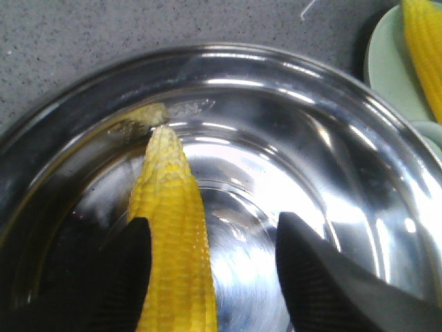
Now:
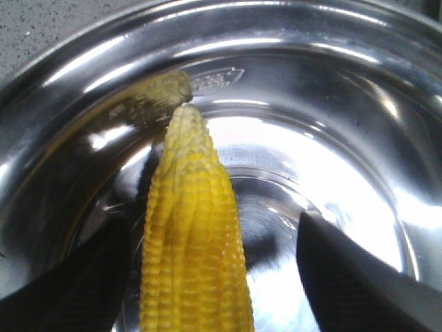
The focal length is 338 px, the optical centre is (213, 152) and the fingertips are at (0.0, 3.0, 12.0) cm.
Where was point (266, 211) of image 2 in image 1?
[225, 218]
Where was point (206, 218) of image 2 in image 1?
[181, 218]
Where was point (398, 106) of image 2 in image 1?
[329, 135]
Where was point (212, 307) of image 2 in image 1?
[184, 290]
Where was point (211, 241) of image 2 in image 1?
[185, 237]
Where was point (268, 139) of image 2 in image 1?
[229, 157]
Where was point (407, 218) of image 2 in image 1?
[334, 222]
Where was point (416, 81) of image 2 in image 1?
[340, 118]
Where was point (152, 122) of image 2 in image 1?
[134, 138]
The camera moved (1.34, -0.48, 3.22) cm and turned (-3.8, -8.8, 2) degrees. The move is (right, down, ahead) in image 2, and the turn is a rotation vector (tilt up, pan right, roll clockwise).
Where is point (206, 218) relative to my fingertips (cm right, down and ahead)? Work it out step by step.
In image 1: (181, 218)
Lens distortion: small
Corrected for the turn = (181, 218) rotated by (3.8, 8.8, -2) degrees = (235, 195)
Parallax in x = 235 - 206 = 29 px
Pixels from centre = 235 - 213 = 22 px
Depth = (focal length * move right - pixels from centre * move ahead) / parallax = (338 * 1.34 - 22 * 3.22) / 29 = (452.92 - 70.84) / 29 = 382.08 / 29 = 13.2 cm
Right of the camera = (x - centre x) * depth / focal length = (206 - 213) * 13.2 / 338 = -0.3 cm
Down from the camera = (y - centre y) * depth / focal length = (218 - 152) * 13.2 / 338 = 2.6 cm
From the fingertips = (right, down, depth) - fingertips = (-0.3, 2.6, 13.2) - (0.0, 3.0, 12.0) = (-0.3, -0.4, 1.2) cm
Would closing now pinch that exact spot? maybe
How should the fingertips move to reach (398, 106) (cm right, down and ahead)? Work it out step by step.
In image 1: (329, 135)
Lens distortion: small
Corrected for the turn = (329, 135) rotated by (3.8, 8.8, -2) degrees = (391, 105)
Parallax in x = 391 - 398 = -7 px, too small to triangulate
Estimated depth ~ 13.1 cm
Right of the camera = (x - centre x) * depth / focal length = (398 - 213) * 13.1 / 338 = 7.2 cm
Down from the camera = (y - centre y) * depth / focal length = (106 - 152) * 13.1 / 338 = -1.8 cm
From the fingertips = (right, down, depth) - fingertips = (7.2, -1.8, 13.1) - (0.0, 3.0, 12.0) = (7.2, -4.8, 1.1) cm
Would closing now pinch that exact spot? no
